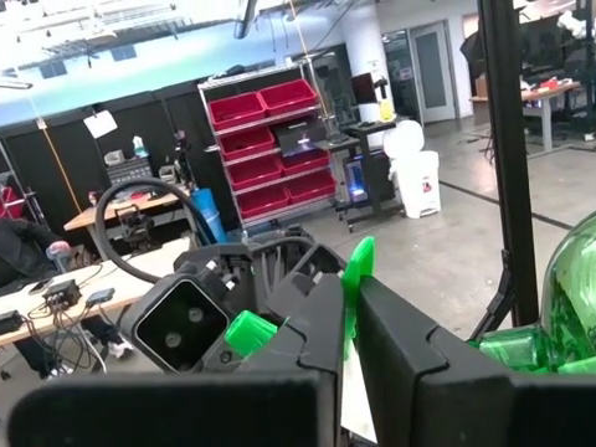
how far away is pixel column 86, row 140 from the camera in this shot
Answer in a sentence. Looking through the camera, pixel column 86, row 140 is about 180.9 inches away.
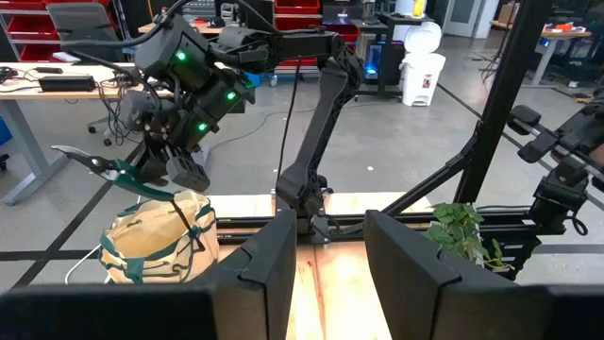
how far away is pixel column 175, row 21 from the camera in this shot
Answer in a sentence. Looking through the camera, pixel column 175, row 21 is about 13.6 inches away.
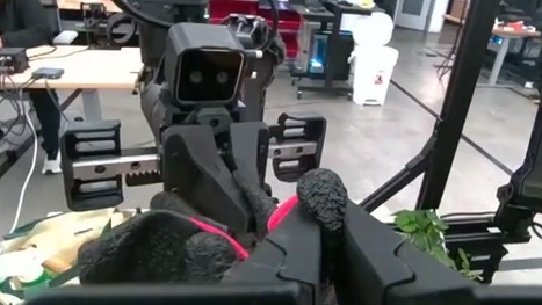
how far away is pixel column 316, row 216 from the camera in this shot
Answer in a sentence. Looking through the camera, pixel column 316, row 216 is about 3.5 inches away.
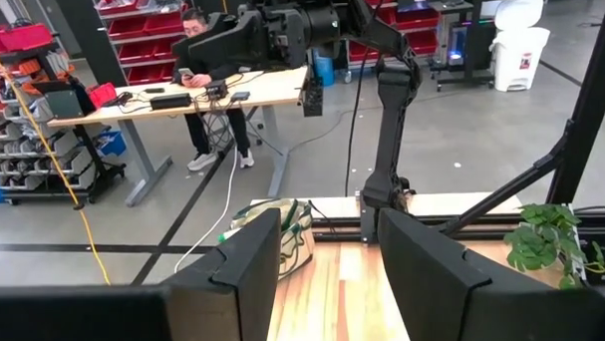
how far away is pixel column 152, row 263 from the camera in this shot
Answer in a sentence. Looking through the camera, pixel column 152, row 263 is about 80.2 inches away.
